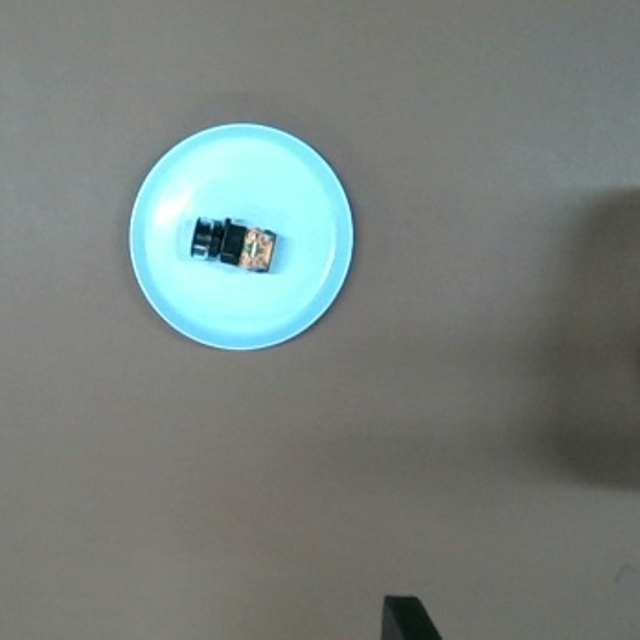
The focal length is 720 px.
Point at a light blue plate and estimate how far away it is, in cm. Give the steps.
Pixel: (254, 175)
Endpoints: (240, 124), (240, 348)
Size in pixels = 348 - 124 = 224 px
Actual size ≈ 18.5 cm
Depth = focal length · actual size / size in pixels = 720 · 18.5 / 224 = 59.5 cm
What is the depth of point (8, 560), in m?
0.669
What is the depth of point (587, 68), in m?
0.573
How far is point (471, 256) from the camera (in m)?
0.602
